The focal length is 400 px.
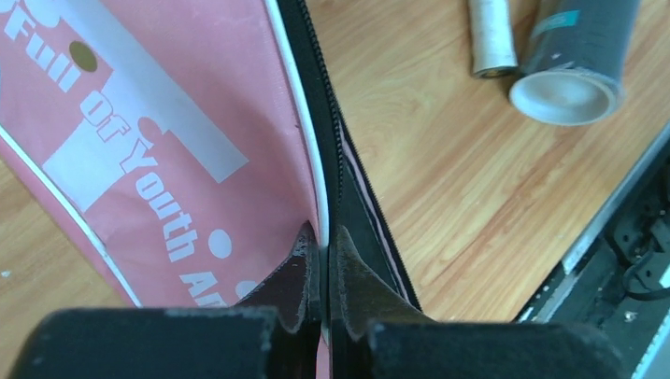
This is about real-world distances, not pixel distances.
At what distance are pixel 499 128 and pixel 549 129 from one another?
0.176 feet

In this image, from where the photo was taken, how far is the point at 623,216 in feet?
1.130

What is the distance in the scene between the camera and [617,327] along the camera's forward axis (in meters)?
0.334

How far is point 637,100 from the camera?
375mm

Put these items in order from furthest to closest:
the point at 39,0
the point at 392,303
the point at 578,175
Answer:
the point at 578,175 → the point at 39,0 → the point at 392,303

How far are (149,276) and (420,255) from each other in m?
0.168

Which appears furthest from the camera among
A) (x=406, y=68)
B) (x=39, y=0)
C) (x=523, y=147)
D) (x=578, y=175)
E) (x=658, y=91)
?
(x=658, y=91)

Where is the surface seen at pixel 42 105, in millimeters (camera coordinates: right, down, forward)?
(-140, -40, 189)

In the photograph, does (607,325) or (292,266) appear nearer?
(292,266)

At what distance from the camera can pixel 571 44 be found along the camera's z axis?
0.267 meters

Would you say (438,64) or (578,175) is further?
(578,175)

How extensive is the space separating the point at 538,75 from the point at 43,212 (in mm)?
307

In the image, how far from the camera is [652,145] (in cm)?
38.0

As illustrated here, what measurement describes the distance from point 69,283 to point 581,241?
0.362 metres

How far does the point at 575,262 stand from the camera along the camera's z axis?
330 millimetres

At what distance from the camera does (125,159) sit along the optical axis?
19.5cm

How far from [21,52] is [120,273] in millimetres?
115

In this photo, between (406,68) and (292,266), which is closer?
(292,266)

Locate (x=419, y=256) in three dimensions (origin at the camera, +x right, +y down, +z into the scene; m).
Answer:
(0.057, 0.045, 0.275)

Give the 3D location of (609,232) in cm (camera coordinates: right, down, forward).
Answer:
(23.2, 3.7, 34.1)

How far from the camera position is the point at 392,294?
87 mm

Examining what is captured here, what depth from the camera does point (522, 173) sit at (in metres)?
0.315

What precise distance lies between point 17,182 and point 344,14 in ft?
0.693
